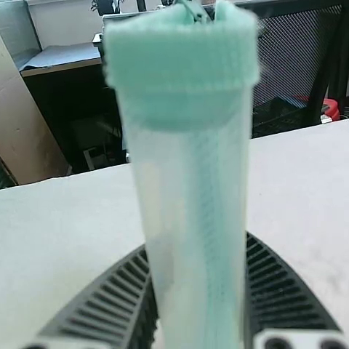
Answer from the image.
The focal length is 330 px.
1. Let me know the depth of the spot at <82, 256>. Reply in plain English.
Looking through the camera, the spot at <82, 256> is about 0.336 m away.
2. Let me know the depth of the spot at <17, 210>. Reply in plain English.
Looking through the camera, the spot at <17, 210> is about 0.444 m away.
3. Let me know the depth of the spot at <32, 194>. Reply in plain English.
Looking through the camera, the spot at <32, 194> is about 0.469 m away.
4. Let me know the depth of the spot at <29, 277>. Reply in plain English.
Looking through the camera, the spot at <29, 277> is about 0.330 m away.
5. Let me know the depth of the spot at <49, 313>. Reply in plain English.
Looking through the camera, the spot at <49, 313> is about 0.287 m away.
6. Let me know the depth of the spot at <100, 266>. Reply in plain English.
Looking through the camera, the spot at <100, 266> is about 0.317 m away.
